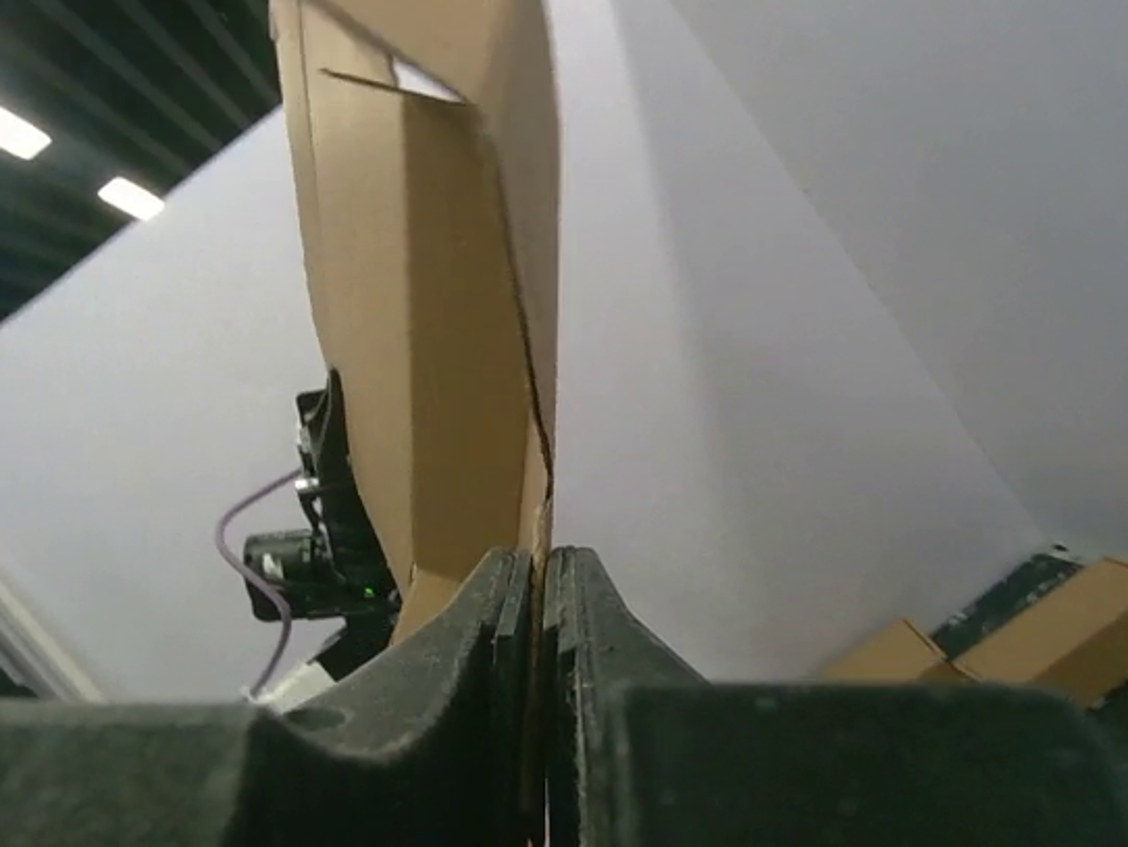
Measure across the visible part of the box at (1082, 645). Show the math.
Real span ~ 10.2 cm
Endpoints: (1047, 596), (1113, 688)
Apparent span = sqrt((1113 - 1047)**2 + (688 - 596)**2) = 113 px
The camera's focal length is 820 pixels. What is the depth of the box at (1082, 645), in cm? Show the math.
Depth = focal length * real span / apparent span = 820 * 10.2 / 113 = 74.0 cm
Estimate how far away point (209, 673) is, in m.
0.972
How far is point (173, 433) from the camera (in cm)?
95.2
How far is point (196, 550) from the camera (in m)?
0.962
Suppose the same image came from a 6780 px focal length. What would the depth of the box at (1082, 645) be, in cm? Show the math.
Depth = focal length * real span / apparent span = 6780 * 10.2 / 113 = 612.0 cm
